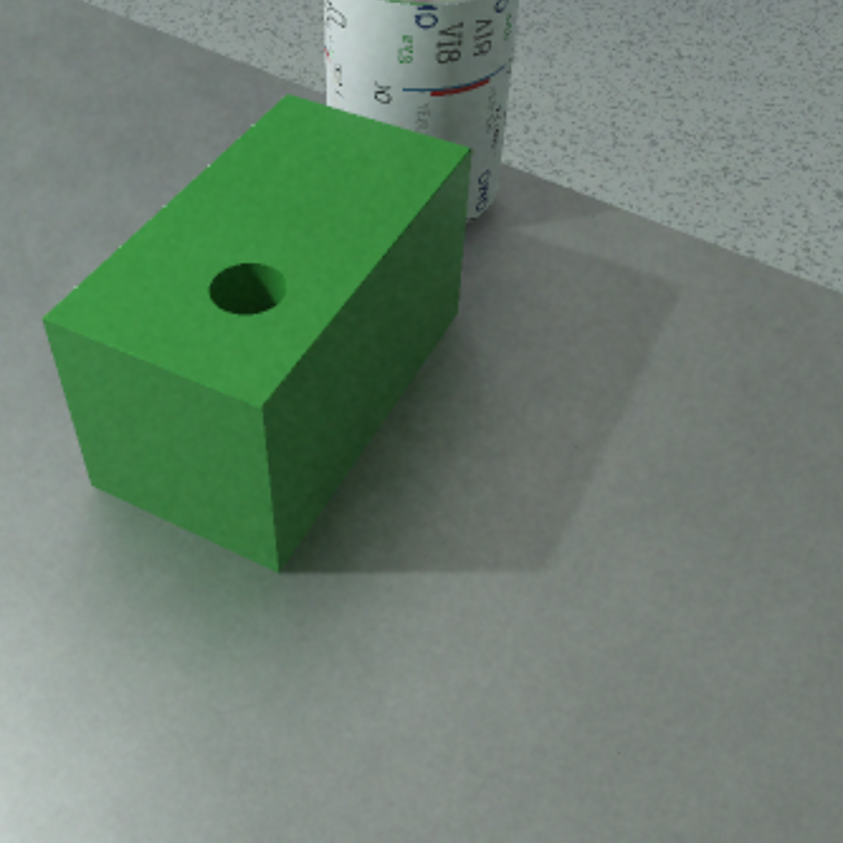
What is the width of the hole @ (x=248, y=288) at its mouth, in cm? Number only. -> 2.3
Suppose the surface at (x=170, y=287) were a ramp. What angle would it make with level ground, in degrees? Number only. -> 0
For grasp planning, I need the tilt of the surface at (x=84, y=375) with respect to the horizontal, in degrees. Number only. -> 90
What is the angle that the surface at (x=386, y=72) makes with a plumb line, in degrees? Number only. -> 0
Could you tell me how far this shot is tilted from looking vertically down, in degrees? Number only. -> 41
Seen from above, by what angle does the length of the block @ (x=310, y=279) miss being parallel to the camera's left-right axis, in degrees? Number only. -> 64
